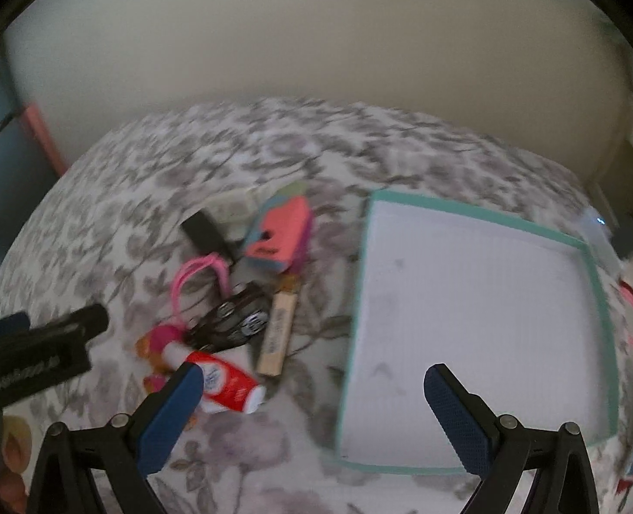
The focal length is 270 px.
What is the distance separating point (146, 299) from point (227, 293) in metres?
0.103

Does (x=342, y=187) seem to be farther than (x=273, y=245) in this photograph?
Yes

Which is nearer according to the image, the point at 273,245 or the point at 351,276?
the point at 273,245

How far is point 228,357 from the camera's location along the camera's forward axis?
0.164m

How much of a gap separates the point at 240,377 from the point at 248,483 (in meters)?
0.086

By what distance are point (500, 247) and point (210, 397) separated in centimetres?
29.1

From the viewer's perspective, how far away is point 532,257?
22.2cm

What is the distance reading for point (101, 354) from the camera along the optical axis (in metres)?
0.189

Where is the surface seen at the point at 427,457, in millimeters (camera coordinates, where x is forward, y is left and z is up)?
(133, -79, -135)

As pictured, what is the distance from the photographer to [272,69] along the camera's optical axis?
17.90 inches

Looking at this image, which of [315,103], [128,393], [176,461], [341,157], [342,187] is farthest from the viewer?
[315,103]

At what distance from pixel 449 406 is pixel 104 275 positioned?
35.1 centimetres

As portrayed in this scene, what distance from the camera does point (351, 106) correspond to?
43.1cm

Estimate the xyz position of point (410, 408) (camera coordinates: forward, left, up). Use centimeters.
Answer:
(15.6, -6.7, -10.4)

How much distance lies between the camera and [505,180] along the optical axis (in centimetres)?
30.1

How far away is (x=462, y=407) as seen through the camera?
66 mm

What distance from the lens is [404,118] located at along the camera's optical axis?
15.74 inches
